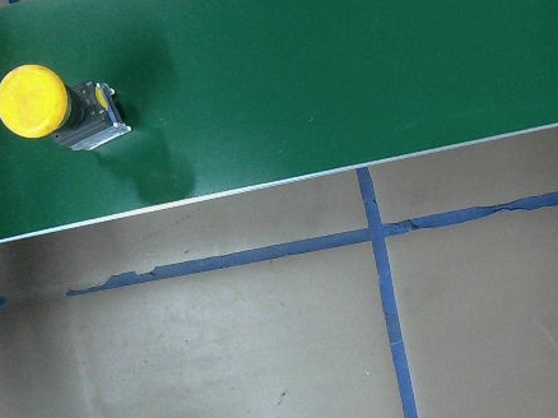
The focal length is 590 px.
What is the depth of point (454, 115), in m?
0.359
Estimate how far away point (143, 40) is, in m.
0.377
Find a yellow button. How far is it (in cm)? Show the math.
Pixel: (32, 94)
Edge pixels: (32, 65), (32, 136)
Apparent span = 136 - 65 = 71 px
Real span ≈ 3.8 cm
Depth = focal length * real span / apparent span = 590 * 3.8 / 71 = 31.6 cm
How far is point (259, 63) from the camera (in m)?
0.371
